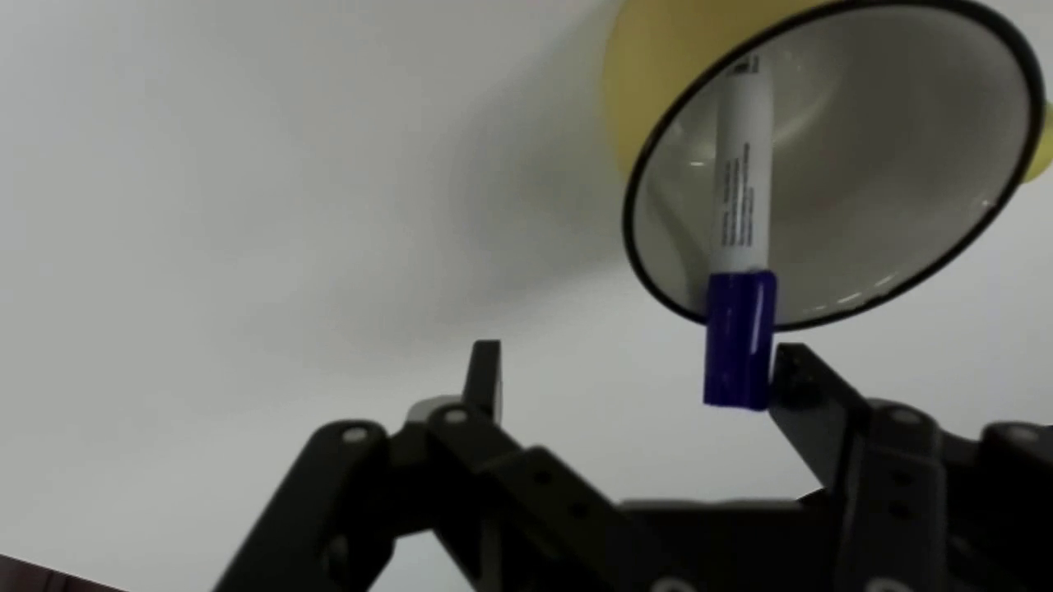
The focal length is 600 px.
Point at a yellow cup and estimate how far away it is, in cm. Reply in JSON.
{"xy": [670, 73], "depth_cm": 14.1}
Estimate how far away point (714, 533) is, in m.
0.090
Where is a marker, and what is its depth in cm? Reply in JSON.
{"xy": [744, 188], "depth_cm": 17.2}
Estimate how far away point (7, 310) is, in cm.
28.1
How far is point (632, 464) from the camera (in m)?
0.416
